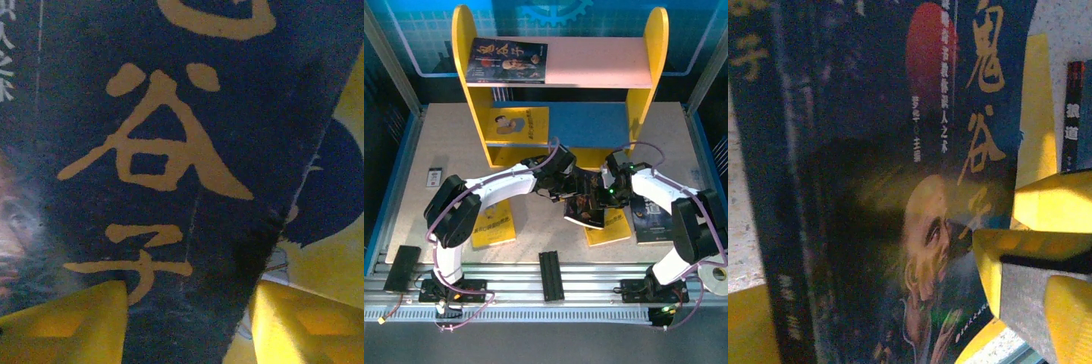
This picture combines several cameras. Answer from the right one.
Prompt: Tell me the distance from the viewpoint to the point at (1041, 247). Tell me briefly.
Response: Roughly 0.115 m.

Prompt: Range to the point at (1020, 332)? Tell me briefly.
Response: Depth: 0.120 m.

Prompt: Camera-wise, the point at (1077, 121) or the point at (1087, 327), which is closer? Answer in a sentence.
Response: The point at (1087, 327) is the nearer one.

Prompt: How much is the distance from the point at (1039, 111) to the point at (1087, 327)? Tell me briefly.
Response: Roughly 0.152 m.

Prompt: Depth to the point at (1038, 304), please. Answer in a sentence.
Response: It's 0.108 m away.

Prompt: What is the distance between the camera and the point at (1039, 111)? Tell me briefly.
Response: Close to 0.187 m.

